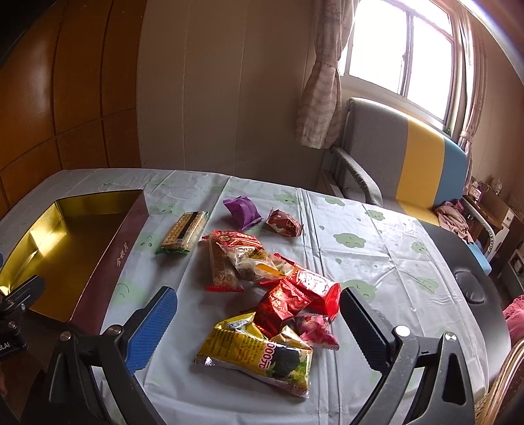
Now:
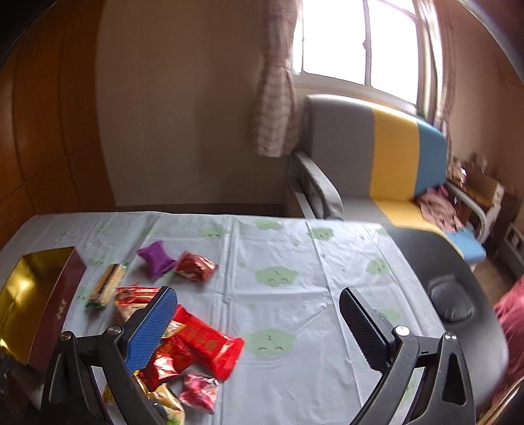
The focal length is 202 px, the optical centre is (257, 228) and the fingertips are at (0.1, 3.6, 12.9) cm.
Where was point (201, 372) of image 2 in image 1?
[314, 313]
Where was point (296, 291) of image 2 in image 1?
[368, 254]
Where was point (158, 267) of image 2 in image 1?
[248, 219]
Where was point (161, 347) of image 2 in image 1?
[273, 289]
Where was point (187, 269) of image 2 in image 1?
[279, 224]
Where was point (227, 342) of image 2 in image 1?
[332, 285]
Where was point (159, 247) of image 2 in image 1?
[248, 201]
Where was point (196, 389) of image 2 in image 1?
[323, 326]
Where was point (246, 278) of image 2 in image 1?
[328, 238]
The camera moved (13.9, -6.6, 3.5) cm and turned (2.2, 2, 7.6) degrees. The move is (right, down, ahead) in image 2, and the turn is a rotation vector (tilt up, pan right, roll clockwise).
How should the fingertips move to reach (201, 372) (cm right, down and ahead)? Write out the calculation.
In image 1: (314, 313)
Lens distortion: too large to triangulate
Depth by eye ≈ 18.9 cm
Right of the camera ≈ -6.7 cm
Down from the camera ≈ 17.3 cm
Offset = (right, down, depth) − fingertips = (-6.7, 17.3, 18.9) − (0.1, 3.6, 12.9) = (-6.8, 13.7, 6.0) cm
Between the fingers? no
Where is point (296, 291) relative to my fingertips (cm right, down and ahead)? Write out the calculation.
In image 1: (368, 254)
Lens distortion: too large to triangulate
Depth by eye ≈ 30.2 cm
Right of the camera ≈ 6.1 cm
Down from the camera ≈ 9.9 cm
Offset = (right, down, depth) − fingertips = (6.1, 9.9, 30.2) − (0.1, 3.6, 12.9) = (6.0, 6.3, 17.3) cm
Between the fingers? no
